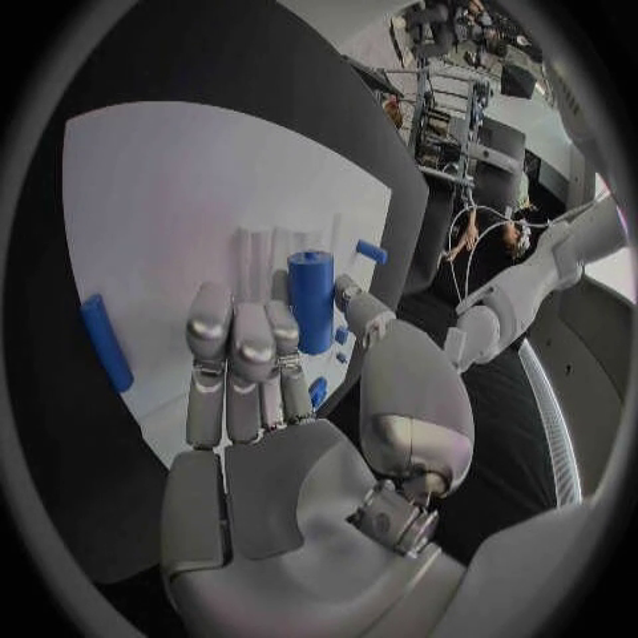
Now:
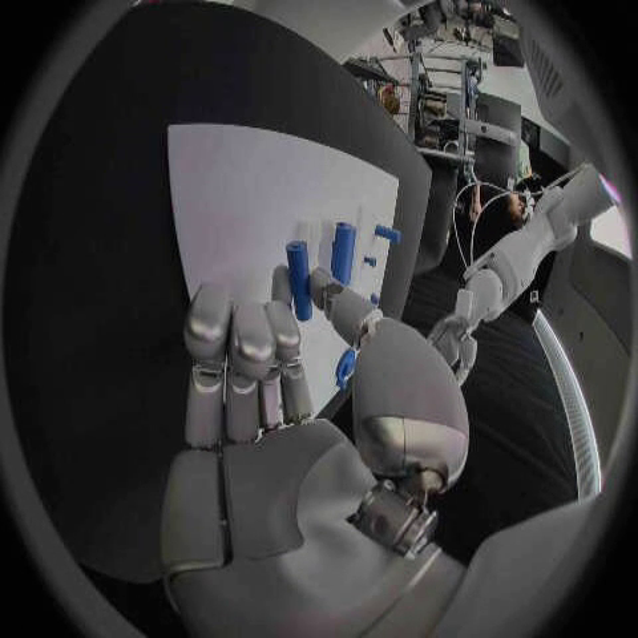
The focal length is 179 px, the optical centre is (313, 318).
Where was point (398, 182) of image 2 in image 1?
[391, 194]
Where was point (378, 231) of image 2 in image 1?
[360, 249]
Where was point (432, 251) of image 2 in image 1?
[423, 272]
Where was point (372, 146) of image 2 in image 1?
[361, 145]
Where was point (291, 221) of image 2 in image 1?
[230, 228]
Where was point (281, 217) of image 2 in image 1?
[213, 223]
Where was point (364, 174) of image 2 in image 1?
[347, 176]
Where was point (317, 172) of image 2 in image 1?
[273, 164]
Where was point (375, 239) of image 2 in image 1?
[356, 258]
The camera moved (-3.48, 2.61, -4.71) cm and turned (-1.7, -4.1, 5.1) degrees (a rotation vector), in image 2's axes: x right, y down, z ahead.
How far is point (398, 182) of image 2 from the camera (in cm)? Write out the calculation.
Same point in image 1: (391, 194)
Lens distortion: too large to triangulate
Estimated depth ≈ 31.8 cm
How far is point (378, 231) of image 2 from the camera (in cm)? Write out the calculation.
Same point in image 1: (360, 249)
Lens distortion: too large to triangulate
Estimated depth ≈ 28.4 cm
